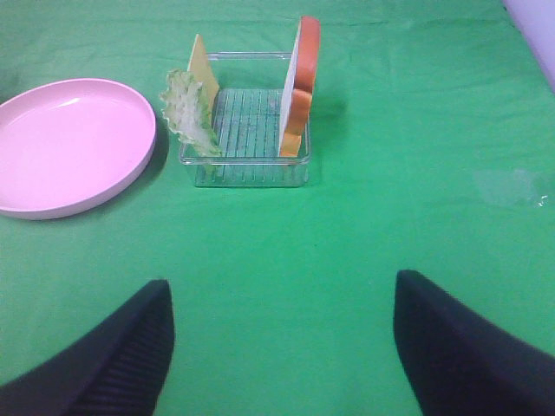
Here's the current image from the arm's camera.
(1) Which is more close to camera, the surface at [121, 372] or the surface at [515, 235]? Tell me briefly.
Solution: Looks like the surface at [121, 372].
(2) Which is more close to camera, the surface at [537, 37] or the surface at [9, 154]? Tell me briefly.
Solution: Looks like the surface at [9, 154].
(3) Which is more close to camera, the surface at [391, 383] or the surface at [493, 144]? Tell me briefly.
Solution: Looks like the surface at [391, 383].
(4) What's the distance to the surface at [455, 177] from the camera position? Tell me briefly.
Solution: 46.9 cm.
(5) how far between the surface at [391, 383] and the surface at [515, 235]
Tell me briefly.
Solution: 19.6 cm or so.
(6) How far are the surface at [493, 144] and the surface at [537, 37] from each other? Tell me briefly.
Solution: Best guess: 24.8 cm.
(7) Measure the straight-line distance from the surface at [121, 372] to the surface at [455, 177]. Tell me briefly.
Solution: Looks like 44.7 cm.
